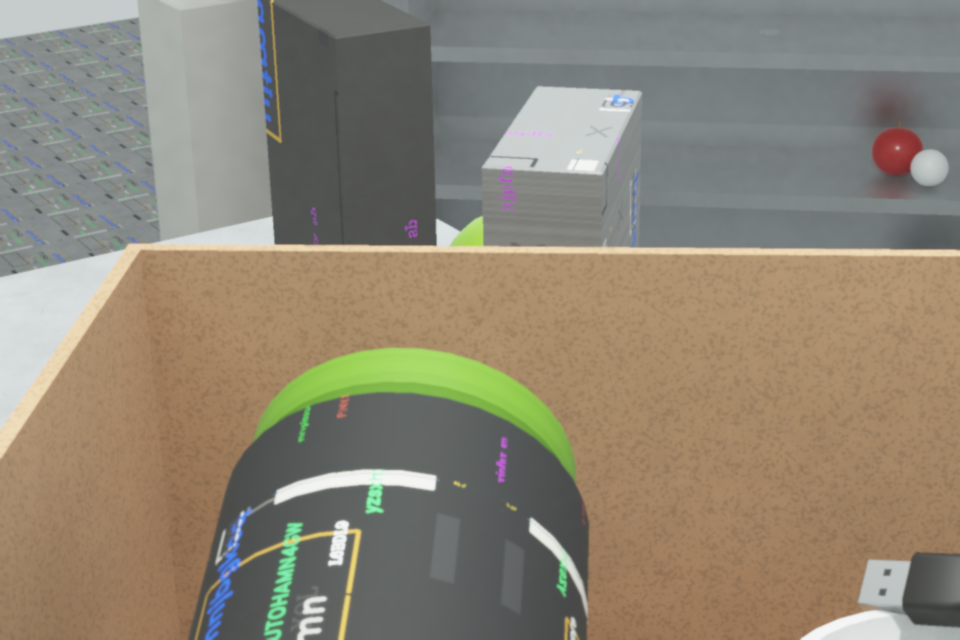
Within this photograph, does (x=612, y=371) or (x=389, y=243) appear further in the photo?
(x=389, y=243)

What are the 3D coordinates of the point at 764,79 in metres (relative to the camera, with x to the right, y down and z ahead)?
(0.358, -0.303, 2.206)

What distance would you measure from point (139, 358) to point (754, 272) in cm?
16.4

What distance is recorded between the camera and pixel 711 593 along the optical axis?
1.630 feet

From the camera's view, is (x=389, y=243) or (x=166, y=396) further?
(x=389, y=243)

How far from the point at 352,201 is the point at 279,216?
0.080m

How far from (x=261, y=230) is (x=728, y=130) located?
1367 mm

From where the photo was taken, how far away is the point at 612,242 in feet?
1.814

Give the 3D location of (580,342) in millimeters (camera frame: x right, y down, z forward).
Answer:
(27, 6, 468)

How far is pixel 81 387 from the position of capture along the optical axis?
0.414 m

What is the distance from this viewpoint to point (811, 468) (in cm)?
47.9

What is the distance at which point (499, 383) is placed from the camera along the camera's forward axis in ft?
1.227

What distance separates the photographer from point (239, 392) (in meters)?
0.481

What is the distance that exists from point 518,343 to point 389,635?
17.1 centimetres

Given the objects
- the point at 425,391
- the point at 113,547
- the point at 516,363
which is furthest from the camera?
the point at 516,363

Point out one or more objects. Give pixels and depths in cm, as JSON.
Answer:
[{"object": "jar", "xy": [400, 511], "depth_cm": 33.2}]

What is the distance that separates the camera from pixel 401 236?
0.686 metres

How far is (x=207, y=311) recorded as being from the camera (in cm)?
47.2
